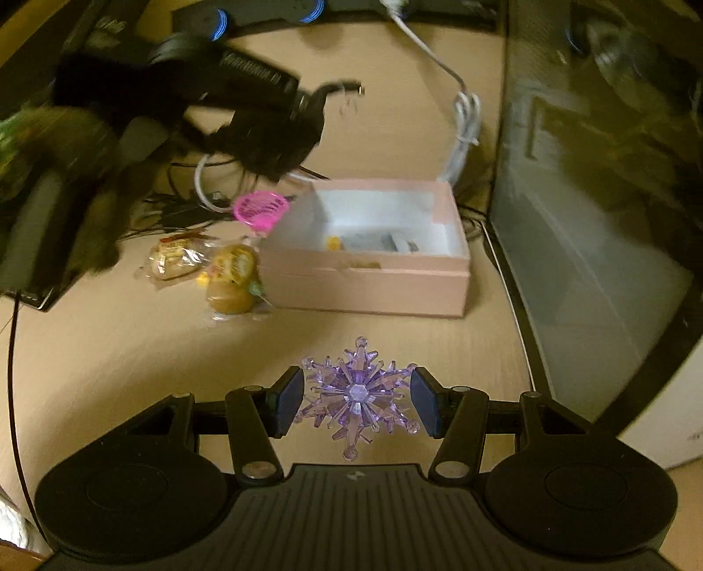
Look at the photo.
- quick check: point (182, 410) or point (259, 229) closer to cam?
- point (182, 410)
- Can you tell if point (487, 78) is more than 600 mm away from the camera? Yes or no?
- no
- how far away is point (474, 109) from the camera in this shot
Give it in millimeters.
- around 342 mm
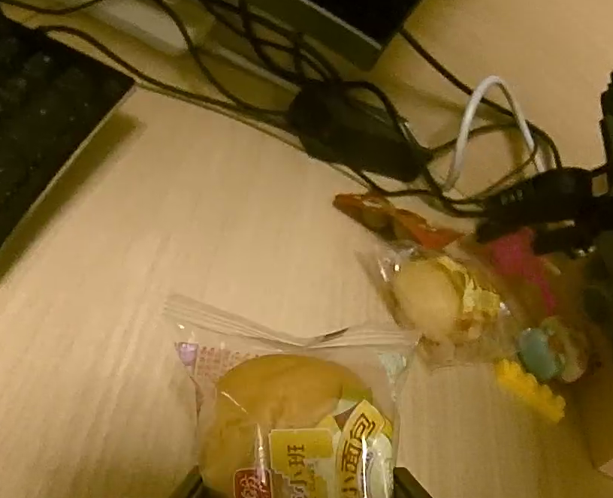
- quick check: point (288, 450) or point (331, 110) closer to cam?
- point (288, 450)
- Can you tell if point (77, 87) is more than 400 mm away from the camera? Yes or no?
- no
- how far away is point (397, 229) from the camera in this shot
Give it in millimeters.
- around 362 mm
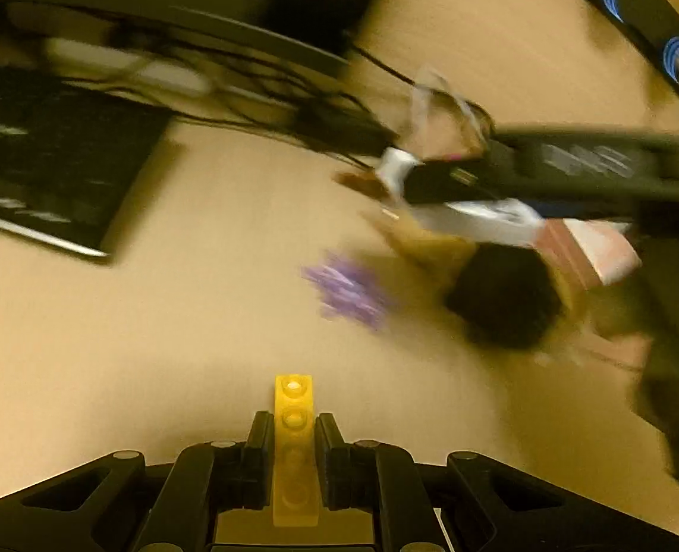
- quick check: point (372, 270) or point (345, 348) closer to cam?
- point (345, 348)
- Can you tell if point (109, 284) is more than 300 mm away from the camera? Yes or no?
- no
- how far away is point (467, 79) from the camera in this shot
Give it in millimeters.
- around 464 mm
